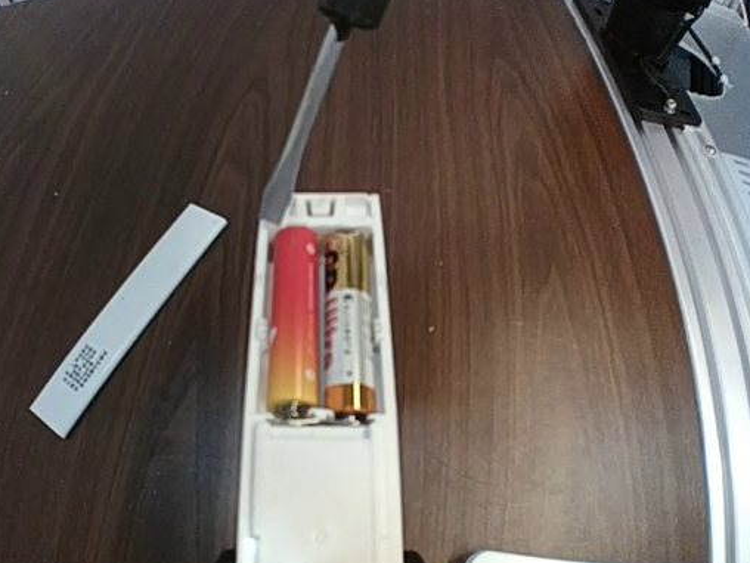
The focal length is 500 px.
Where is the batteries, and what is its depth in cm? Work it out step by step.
Location: (298, 318)
Edge pixels: (270, 319), (321, 319)
Span in the image = 321 − 270 = 51 px
Physical span ≈ 1.0 cm
Distance from the camera = focal length × physical span ÷ span in the image = 500 × 1.0 ÷ 51 = 9.8 cm
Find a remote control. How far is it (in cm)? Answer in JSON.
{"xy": [319, 540], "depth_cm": 7.9}
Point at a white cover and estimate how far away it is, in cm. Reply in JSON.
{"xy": [127, 321], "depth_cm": 25.4}
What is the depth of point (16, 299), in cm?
27.2
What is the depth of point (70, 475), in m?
0.222
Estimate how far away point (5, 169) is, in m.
0.330
